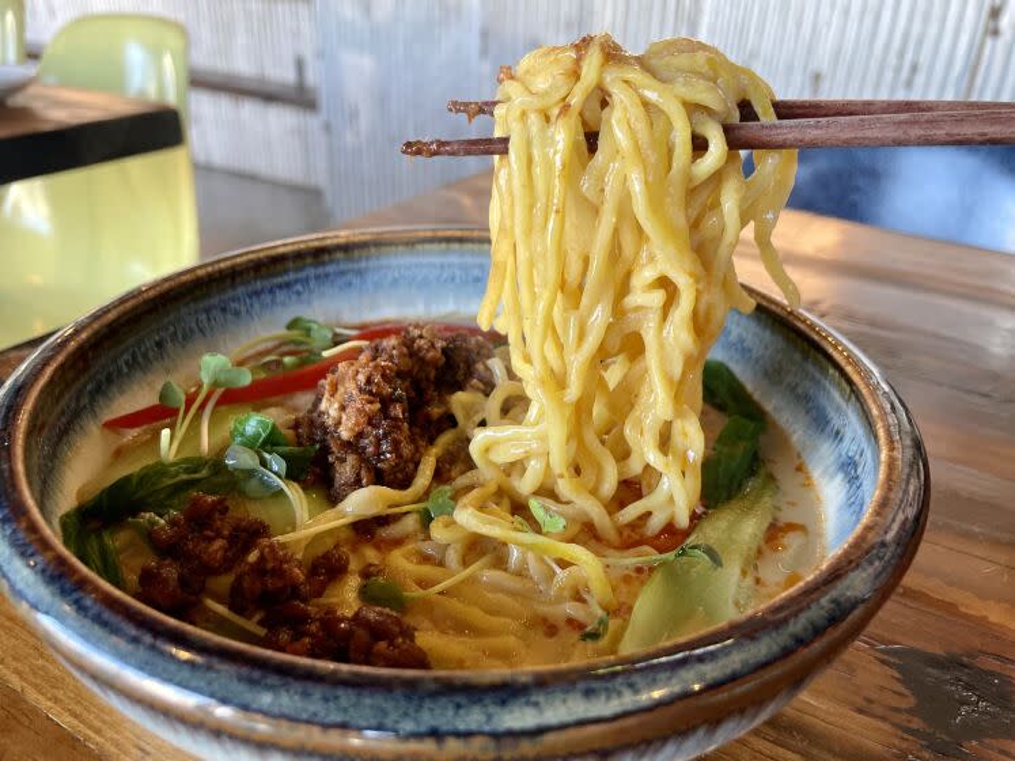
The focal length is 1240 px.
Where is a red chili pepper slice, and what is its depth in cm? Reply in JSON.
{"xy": [279, 381], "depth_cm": 34.2}
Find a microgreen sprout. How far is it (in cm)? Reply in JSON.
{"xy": [402, 598], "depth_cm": 27.3}
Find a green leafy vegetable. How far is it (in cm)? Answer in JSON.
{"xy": [700, 575], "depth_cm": 27.7}
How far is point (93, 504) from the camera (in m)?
0.28
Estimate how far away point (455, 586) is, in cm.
28.2
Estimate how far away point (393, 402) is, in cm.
31.7
